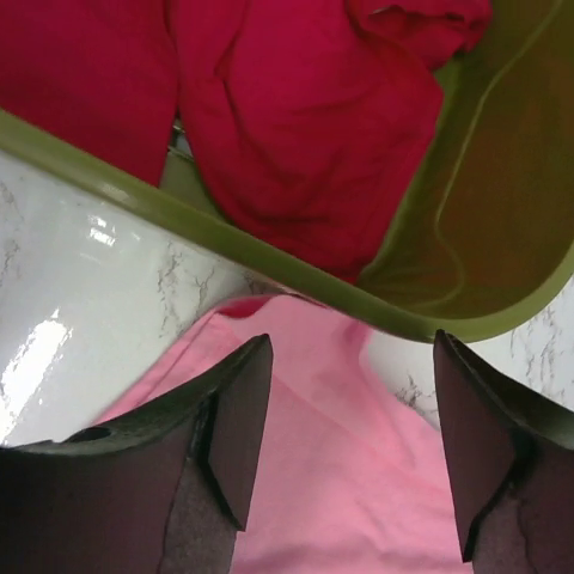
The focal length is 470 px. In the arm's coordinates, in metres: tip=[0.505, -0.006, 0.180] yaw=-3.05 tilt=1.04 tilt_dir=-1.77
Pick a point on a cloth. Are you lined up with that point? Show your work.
Cloth: pixel (353, 499)
Where the gripper would land if lowered straight down: (241, 342)
Gap right in the picture ≈ 0.079 m
Gap up in the picture ≈ -0.110 m
Picture right, in the arm's axes = (cos(yaw), sin(yaw)) = (cos(-3.05), sin(-3.05)) = (-0.996, -0.091)
Picture up, in the arm's axes = (-sin(yaw), cos(yaw)) = (0.091, -0.996)
Move = gap right × picture right + gap up × picture up = 0.079 × (-0.996, -0.091) + (-0.110) × (0.091, -0.996) = (-0.089, 0.102) m
New position = tip + move = (0.505, -0.006) + (-0.089, 0.102) = (0.416, 0.096) m
Length of the move = √((-0.089)² + 0.102²) = 0.135 m
Lined up (within 0.02 m)? 0.135 ≥ 0.02, so no
